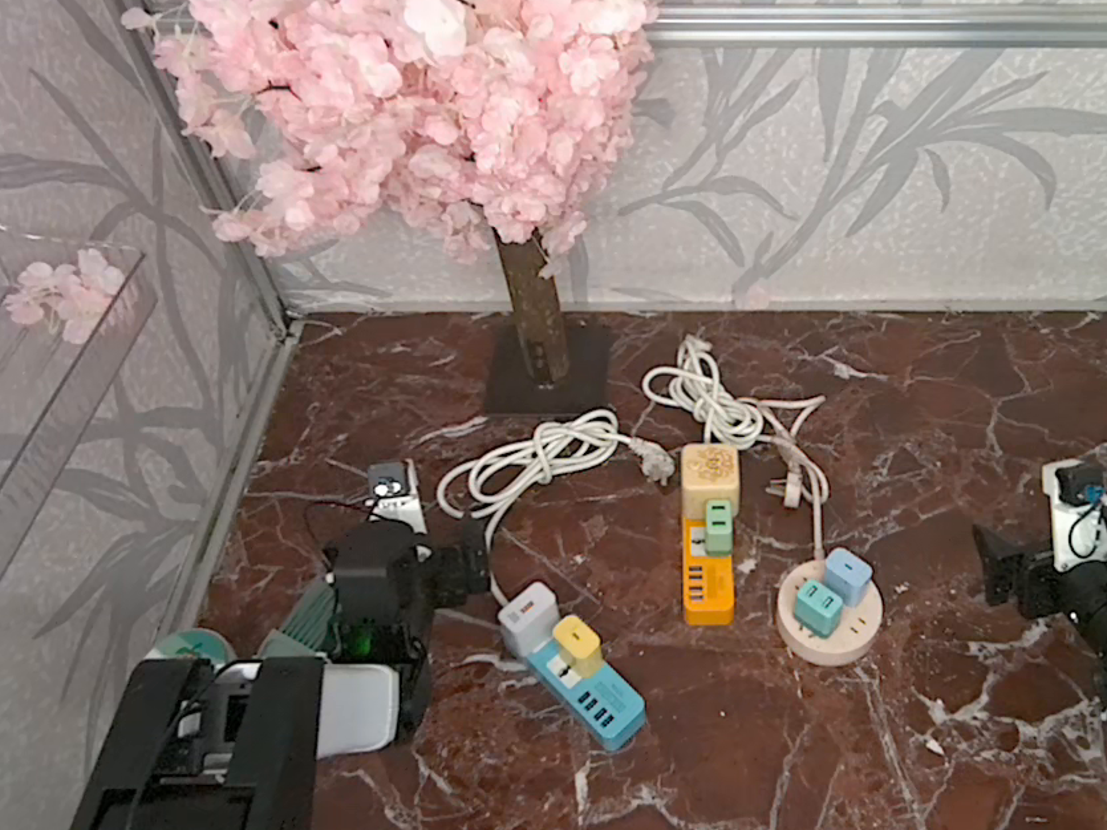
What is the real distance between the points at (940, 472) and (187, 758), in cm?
78.1
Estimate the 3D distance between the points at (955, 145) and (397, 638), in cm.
78.1
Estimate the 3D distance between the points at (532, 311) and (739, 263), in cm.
29.2
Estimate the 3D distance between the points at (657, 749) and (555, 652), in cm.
12.7
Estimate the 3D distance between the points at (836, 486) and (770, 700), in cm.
25.4
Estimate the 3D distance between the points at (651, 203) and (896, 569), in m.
0.51
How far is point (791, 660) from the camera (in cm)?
93.8
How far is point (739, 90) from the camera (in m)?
1.04
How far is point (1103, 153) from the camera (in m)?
1.11
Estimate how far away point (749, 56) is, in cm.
101.5
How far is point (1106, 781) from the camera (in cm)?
86.4
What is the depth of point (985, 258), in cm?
122.2
